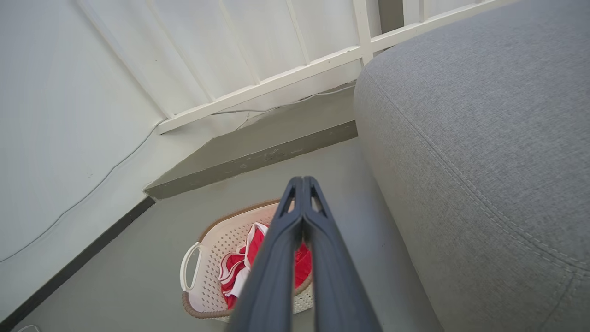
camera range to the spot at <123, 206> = 915mm
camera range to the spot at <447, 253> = 229mm
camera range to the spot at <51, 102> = 685mm
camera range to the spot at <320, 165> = 782mm
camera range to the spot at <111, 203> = 880mm
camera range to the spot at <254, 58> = 1006mm
